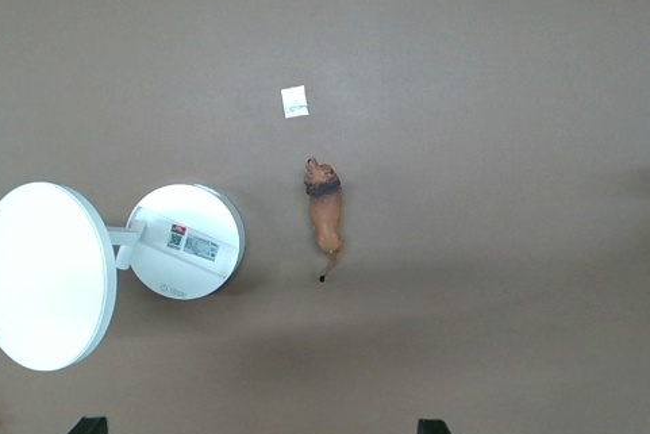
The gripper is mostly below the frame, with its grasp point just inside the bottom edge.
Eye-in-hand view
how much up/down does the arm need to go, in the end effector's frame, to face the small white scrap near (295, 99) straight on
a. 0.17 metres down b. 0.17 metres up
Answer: b
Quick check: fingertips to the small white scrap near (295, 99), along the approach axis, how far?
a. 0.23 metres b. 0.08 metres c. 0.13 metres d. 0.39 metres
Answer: d
